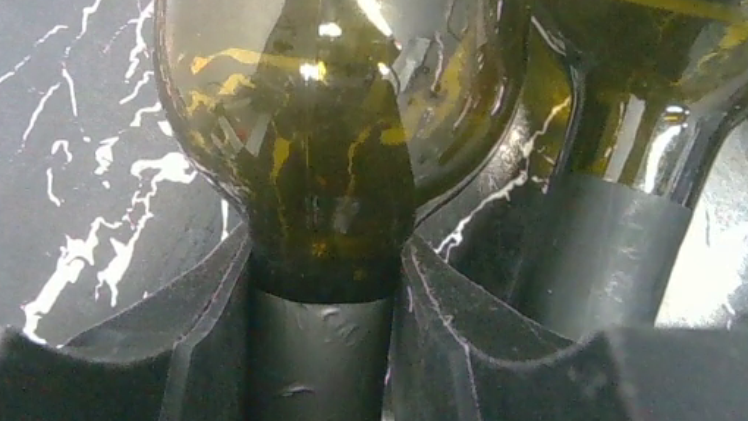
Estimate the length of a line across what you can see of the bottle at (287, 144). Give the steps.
Real size ~ 6.0 cm
Edge pixels: (178, 138), (487, 155)
Size in pixels = sqrt((487 - 178)**2 + (155 - 138)**2) = 309 px
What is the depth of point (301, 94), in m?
0.10
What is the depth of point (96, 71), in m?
0.20
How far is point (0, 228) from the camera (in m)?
0.21
